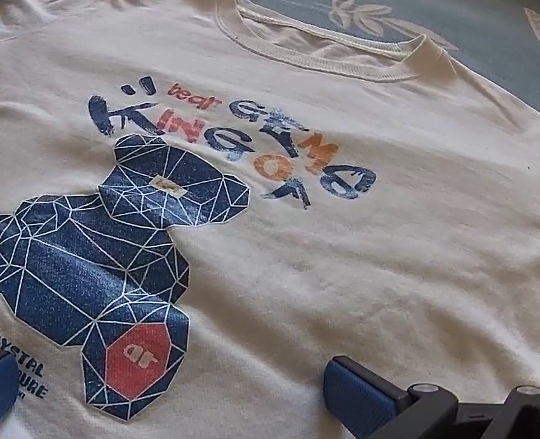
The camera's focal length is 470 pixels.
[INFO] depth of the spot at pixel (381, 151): 9.1 in.
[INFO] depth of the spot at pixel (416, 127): 10.0 in.
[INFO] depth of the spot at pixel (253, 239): 7.2 in.
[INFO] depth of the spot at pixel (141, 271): 6.5 in.
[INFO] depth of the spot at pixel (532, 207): 8.7 in.
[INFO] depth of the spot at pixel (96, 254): 6.6 in.
